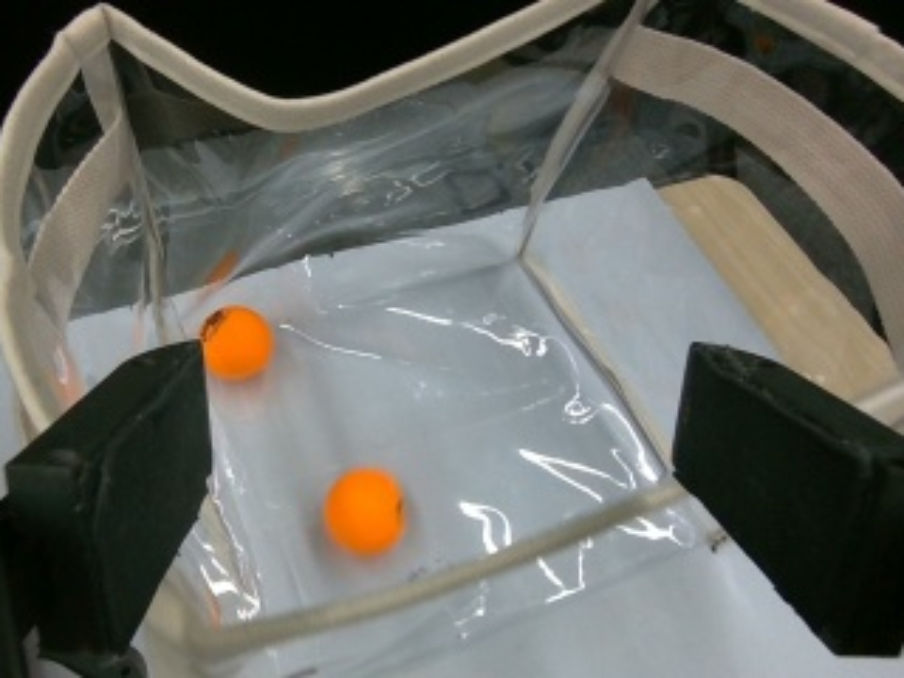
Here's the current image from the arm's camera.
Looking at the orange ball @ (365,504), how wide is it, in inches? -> 1.5 in
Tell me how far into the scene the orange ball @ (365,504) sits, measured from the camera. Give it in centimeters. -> 28.6 cm
